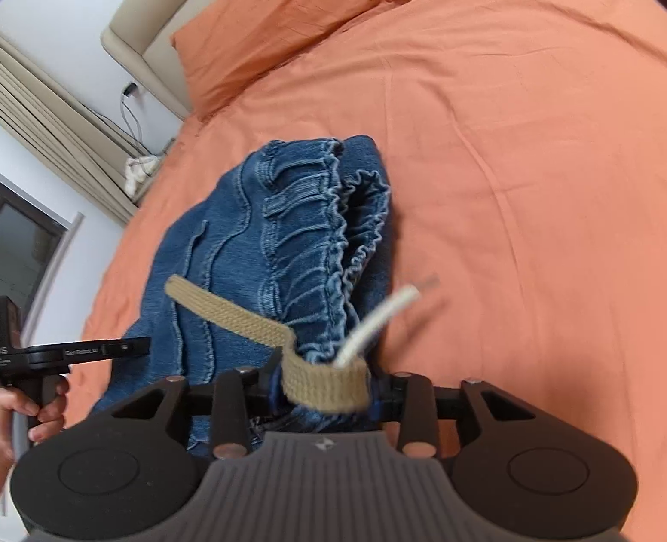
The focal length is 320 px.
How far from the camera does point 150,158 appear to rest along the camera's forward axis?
145.7cm

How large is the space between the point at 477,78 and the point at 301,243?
0.21 m

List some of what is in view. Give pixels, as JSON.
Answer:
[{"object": "pants", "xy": [286, 250]}, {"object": "tan drawstring", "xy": [243, 318]}, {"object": "window", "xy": [22, 240]}]

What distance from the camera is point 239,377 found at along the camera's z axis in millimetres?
90

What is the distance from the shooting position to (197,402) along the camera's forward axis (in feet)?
0.27

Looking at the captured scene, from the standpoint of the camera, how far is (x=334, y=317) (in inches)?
4.82

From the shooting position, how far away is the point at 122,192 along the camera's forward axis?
140.0 cm

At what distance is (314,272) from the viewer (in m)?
0.13

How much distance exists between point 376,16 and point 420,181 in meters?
0.53

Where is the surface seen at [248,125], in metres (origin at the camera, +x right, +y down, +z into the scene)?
(-0.149, -0.261, 0.519)

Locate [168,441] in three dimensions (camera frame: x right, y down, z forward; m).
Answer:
(-0.034, 0.035, 0.054)

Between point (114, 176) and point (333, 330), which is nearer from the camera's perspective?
point (333, 330)

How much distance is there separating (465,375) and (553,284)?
0.06 m

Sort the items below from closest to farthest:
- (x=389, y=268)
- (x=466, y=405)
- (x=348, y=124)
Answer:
(x=466, y=405) → (x=389, y=268) → (x=348, y=124)

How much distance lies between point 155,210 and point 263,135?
35.3 centimetres

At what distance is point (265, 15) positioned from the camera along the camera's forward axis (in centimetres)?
57.0

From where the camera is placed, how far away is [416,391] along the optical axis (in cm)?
8.3

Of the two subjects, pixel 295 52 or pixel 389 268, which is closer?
pixel 389 268
